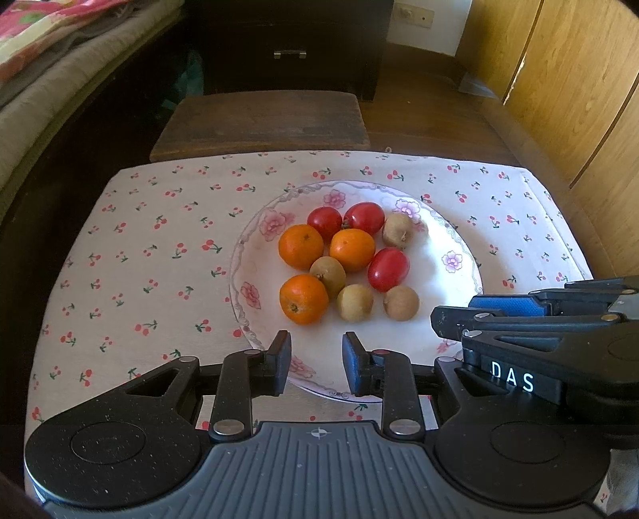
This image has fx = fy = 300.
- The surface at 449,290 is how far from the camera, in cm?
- 22.0 cm
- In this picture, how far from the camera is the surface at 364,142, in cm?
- 33.7 cm
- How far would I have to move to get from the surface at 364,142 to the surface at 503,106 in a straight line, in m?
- 0.857 m
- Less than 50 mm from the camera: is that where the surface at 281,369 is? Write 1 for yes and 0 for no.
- 0
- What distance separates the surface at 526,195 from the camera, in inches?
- 12.3 in
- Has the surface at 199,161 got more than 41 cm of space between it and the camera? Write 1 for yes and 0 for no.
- 0
